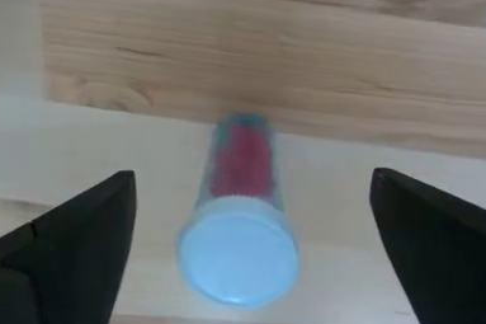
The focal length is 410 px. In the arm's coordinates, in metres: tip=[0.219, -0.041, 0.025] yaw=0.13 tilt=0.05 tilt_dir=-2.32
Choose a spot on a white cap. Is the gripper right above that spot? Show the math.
White cap: at (239, 254)
Spot straight below the gripper: (253, 189)
Gap right in the picture: about -0.004 m
Gap up in the picture: about 0.003 m
Picture right, in the arm's axes = (cos(yaw), sin(yaw)) = (cos(0.13), sin(0.13)) = (0.992, 0.130)
Picture up, in the arm's axes = (-sin(yaw), cos(yaw)) = (-0.130, 0.992)
Move = gap right * picture right + gap up * picture up = -0.004 * (0.992, 0.130) + 0.003 * (-0.130, 0.992) = (-0.004, 0.002) m
Target = tip + move = (0.219, -0.041) + (-0.004, 0.002) = (0.215, -0.039) m
Length of the move = sqrt((-0.004)^2 + 0.002^2) = 0.004 m
Lined up (within 0.02 m)? 0.004 < 0.02, so yes
